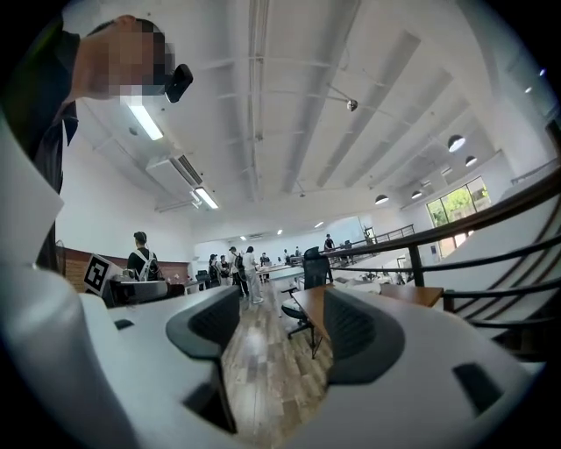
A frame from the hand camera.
Input: what's the real distance the spot at (238, 190) to the spot at (177, 258)
[m]
Output: 3.00 metres
Input: what's the real distance the spot at (302, 298) to the spot at (222, 182)
[m]
Output: 3.69 metres
Input: what's the real distance the spot at (176, 228) to the spot at (184, 259)
[m]
Output: 1.08 metres
Input: Give the depth of the spot at (222, 182) relative to the camera. [m]
Output: 3.61 metres
